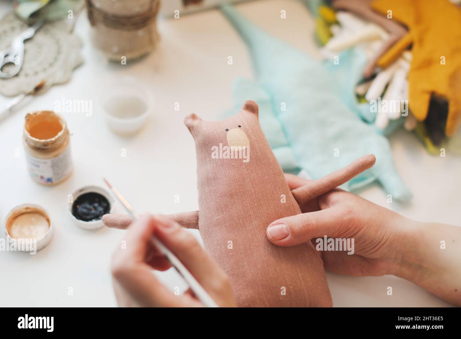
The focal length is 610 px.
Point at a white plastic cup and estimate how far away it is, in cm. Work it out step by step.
Pixel: (127, 106)
Endpoints: (125, 135), (128, 79)
Span in pixels = sqrt((128 - 125)**2 + (135 - 79)**2) = 56 px
Actual span ~ 6.5 cm
Distance = focal length * actual span / span in pixels = 610 * 6.5 / 56 = 70.8 cm
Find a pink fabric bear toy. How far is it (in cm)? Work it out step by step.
Pixel: (250, 211)
Endpoints: (193, 114), (296, 306)
Span in pixels = sqrt((296 - 193)**2 + (306 - 114)**2) = 218 px
Actual span ~ 19.4 cm
Distance = focal length * actual span / span in pixels = 610 * 19.4 / 218 = 54.3 cm
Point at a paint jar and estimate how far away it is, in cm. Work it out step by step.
Pixel: (47, 147)
Endpoints: (42, 110), (53, 183)
Span in pixels = sqrt((53 - 42)**2 + (183 - 110)**2) = 74 px
Actual span ~ 7.5 cm
Distance = focal length * actual span / span in pixels = 610 * 7.5 / 74 = 61.8 cm
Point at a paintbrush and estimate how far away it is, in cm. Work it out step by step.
Pixel: (169, 255)
Endpoints: (103, 178), (212, 306)
Span in pixels = sqrt((212 - 103)**2 + (306 - 178)**2) = 168 px
Actual span ~ 12.6 cm
Distance = focal length * actual span / span in pixels = 610 * 12.6 / 168 = 45.8 cm
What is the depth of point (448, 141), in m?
0.72
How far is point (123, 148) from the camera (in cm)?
68.9
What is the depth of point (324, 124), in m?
0.70
